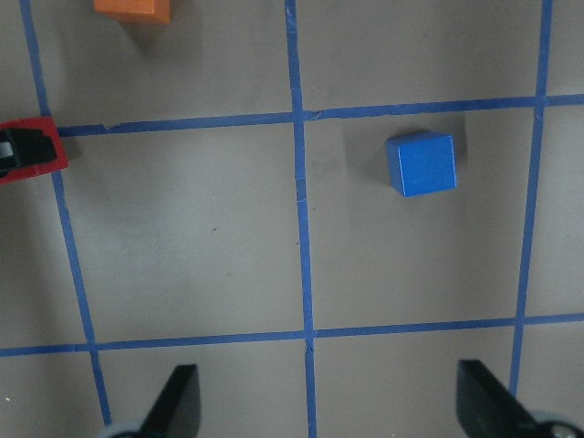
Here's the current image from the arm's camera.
<question>Can you tell how far the spot at (298, 151) is from the camera?
1: 29.9 centimeters
2: 60.2 centimeters
3: 85.5 centimeters
4: 42.4 centimeters</question>
<answer>4</answer>
<question>Is the spot at (17, 46) or the spot at (478, 265) the nearer one?
1: the spot at (17, 46)
2: the spot at (478, 265)</question>
<answer>1</answer>
<question>What is the depth value of the spot at (401, 78)?
1: 10.3 centimeters
2: 40.7 centimeters
3: 20.4 centimeters</question>
<answer>2</answer>
